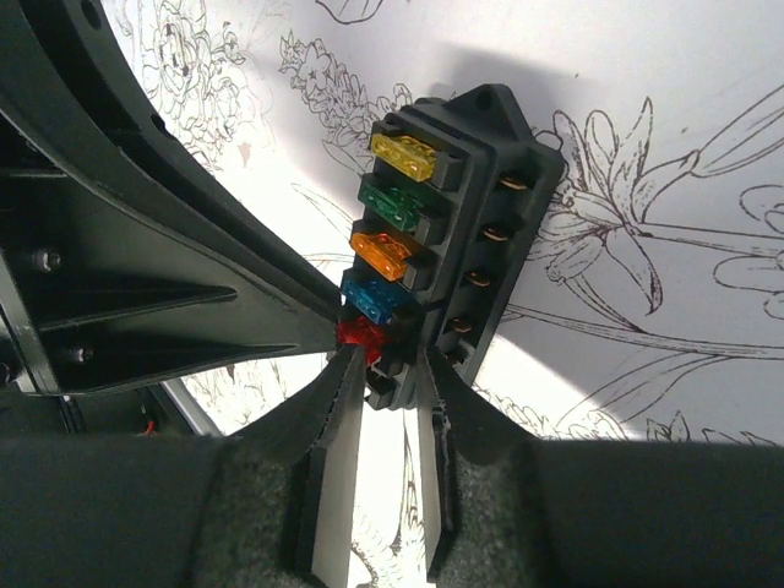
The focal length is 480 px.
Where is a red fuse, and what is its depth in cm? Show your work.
Pixel: (358, 331)
Edge pixels: (344, 322), (380, 352)
Span in the image = sqrt((380 - 344)**2 + (352 - 322)**2) = 47 px
Real span ~ 1.5 cm
Distance = focal length * real span / span in the image = 480 * 1.5 / 47 = 15.3 cm
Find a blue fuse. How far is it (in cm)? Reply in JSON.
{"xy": [376, 299], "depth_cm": 14.4}
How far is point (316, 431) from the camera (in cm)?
8.0
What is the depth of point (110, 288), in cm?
13.4
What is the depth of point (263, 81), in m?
0.223
